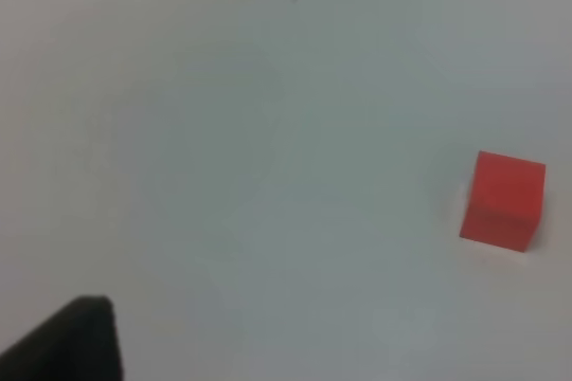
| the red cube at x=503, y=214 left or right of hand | Right |
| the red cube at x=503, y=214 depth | 374 mm |
